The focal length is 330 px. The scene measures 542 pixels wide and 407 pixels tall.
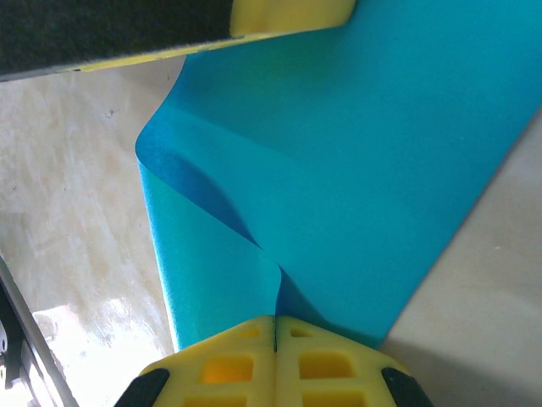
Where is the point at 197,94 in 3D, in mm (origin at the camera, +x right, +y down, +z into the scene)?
(-24, -37, 108)

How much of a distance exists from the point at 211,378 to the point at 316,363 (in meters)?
0.02

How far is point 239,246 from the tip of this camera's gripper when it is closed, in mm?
27

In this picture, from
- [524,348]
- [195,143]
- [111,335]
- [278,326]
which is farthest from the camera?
[111,335]

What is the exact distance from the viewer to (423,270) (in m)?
0.07

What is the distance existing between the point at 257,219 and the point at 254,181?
1.1cm

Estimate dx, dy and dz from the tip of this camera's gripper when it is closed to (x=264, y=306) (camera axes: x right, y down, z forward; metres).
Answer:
(-0.003, -0.007, 0.003)

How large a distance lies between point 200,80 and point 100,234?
0.333ft

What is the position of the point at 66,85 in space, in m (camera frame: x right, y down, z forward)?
(-0.111, -0.066, 0.179)

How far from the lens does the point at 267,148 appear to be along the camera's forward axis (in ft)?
0.30

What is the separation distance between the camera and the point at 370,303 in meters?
0.08

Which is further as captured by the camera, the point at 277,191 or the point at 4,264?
the point at 4,264

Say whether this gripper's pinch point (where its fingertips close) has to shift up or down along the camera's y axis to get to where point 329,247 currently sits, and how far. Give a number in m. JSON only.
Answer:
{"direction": "up", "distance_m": 0.025}

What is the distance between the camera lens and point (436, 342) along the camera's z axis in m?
0.07

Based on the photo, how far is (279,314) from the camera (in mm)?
93

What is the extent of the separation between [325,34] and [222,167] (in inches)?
1.84

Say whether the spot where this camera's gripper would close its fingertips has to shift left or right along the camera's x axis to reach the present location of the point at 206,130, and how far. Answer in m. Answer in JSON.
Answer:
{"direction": "left", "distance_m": 0.021}

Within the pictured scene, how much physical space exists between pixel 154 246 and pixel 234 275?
47mm

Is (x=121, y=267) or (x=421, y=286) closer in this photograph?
(x=421, y=286)

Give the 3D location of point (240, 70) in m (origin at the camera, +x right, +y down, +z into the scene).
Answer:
(-0.009, -0.040, 0.097)

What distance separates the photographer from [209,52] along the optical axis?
0.10m

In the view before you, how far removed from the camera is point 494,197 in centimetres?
6.2

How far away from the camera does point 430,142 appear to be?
67 millimetres

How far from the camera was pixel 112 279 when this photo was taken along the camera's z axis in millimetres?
162

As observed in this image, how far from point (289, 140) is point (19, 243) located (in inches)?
10.42

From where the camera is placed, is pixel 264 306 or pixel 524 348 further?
pixel 264 306

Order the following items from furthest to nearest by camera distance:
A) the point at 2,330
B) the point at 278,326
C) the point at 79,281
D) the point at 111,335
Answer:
the point at 2,330 > the point at 79,281 > the point at 111,335 > the point at 278,326
